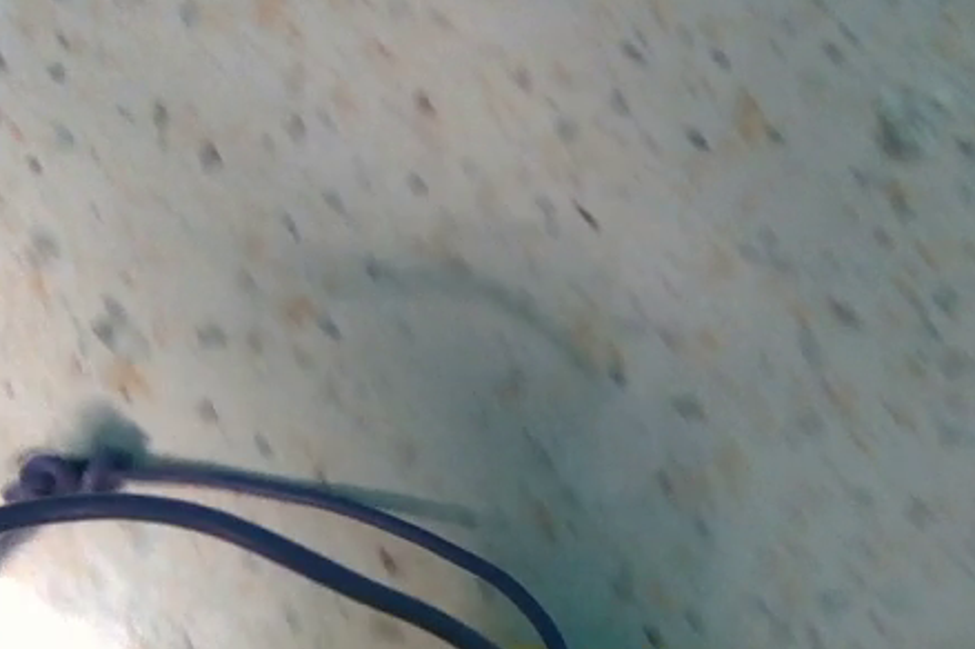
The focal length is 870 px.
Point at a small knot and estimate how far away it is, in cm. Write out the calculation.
Location: (47, 474)
Edges: (17, 479), (123, 467)
Size in the image = sqrt((123 - 17)^2 + (479 - 467)^2) = 107 px
True size: about 1.1 cm
Depth = focal length * true size / size in the image = 870 * 1.1 / 107 = 8.9 cm
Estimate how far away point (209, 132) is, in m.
0.092
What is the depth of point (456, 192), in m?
0.094
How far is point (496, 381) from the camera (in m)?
0.096
